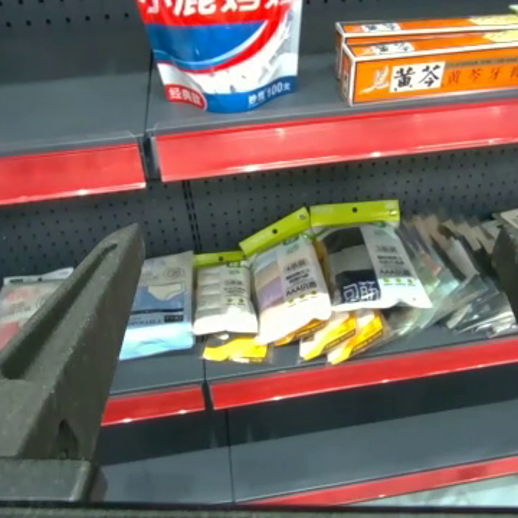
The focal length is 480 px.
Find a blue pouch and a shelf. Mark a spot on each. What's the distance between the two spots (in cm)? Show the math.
Blue pouch: pixel (217, 52), depth ≈ 40.2 cm
Shelf: pixel (426, 137), depth ≈ 44.1 cm
Difference in the image plane ≈ 19.8 cm
Depth difference = 44.1 - 40.2 = 3.9 cm
Distance = √(difference in the image plane² + depth difference²) = √(19.8² + 3.9²) = 20.2 cm
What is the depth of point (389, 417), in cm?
103.3
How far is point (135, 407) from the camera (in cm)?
70.1
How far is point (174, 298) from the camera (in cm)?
75.6
